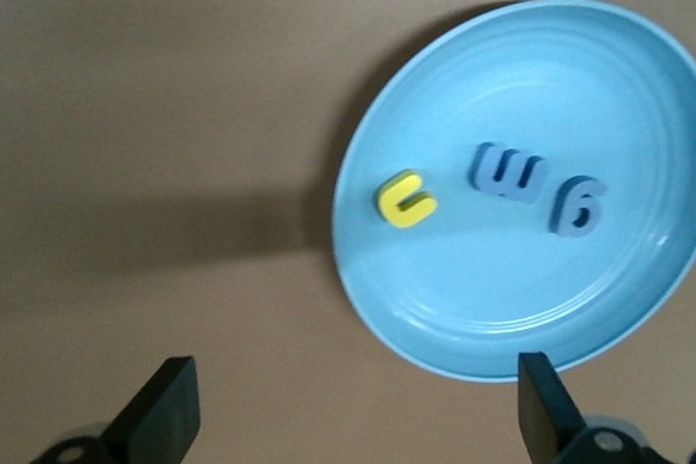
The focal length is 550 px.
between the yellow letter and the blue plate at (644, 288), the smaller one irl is the yellow letter.
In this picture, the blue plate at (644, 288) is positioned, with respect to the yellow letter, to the right.
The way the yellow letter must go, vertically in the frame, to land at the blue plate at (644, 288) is down.
